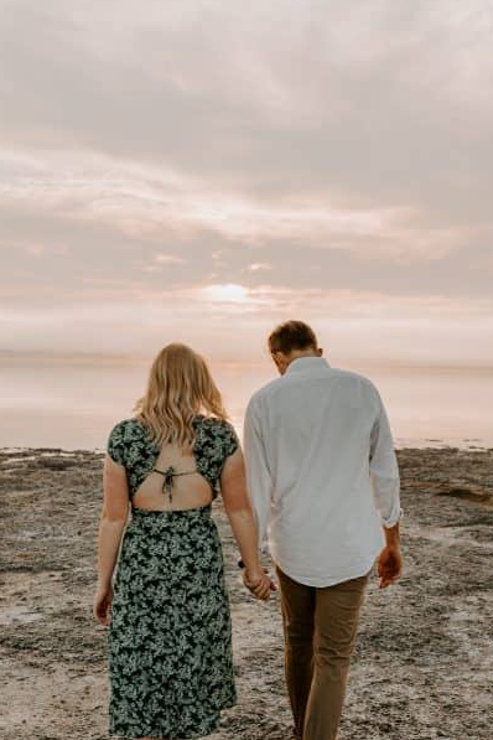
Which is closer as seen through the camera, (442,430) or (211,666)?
(211,666)

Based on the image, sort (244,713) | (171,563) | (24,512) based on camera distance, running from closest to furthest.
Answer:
(171,563) < (244,713) < (24,512)

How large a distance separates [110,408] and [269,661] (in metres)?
33.8

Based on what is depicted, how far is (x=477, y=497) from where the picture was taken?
12522 mm

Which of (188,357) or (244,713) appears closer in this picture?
(188,357)

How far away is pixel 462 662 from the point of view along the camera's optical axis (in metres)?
5.57

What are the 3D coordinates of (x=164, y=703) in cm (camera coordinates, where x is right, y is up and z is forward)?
(-37, -151, 347)

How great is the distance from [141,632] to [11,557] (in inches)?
210

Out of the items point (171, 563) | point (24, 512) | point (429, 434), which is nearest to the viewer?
point (171, 563)

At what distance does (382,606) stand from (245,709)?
2333 mm

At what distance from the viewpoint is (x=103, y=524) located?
357 centimetres

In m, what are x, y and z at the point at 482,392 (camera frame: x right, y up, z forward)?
(18.33, -1.84, 62.15)

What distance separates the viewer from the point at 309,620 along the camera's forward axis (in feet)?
12.9

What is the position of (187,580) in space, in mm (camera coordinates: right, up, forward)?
(-269, -961, 3542)

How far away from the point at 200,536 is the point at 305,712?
1.21m

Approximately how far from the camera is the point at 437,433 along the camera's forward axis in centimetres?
2841

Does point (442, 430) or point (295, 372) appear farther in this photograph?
point (442, 430)

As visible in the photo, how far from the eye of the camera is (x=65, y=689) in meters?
5.02

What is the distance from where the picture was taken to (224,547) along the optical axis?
9.05 meters

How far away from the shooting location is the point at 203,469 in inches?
141

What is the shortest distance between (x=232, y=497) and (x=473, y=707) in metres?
2.47

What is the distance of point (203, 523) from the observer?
3.63 meters

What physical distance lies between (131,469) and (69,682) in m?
2.41
